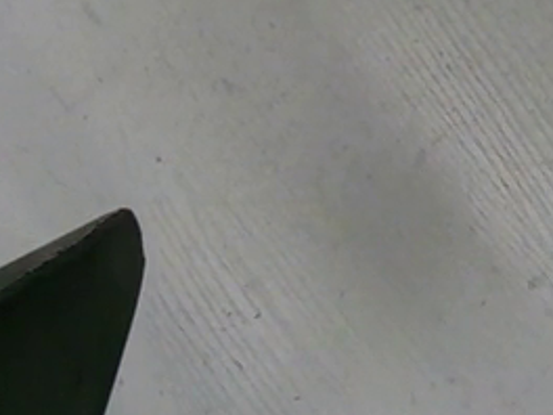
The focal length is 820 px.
> How far is the spot at (214, 357) from me, looking through this camera, in m?
about 0.326 metres
> Taking 0.6 metres as the threshold, is the spot at (172, 193) beyond it from the camera? Reply YES or NO.
NO
> Nearer to camera: the spot at (350, 380), or the spot at (45, 323)?
the spot at (45, 323)
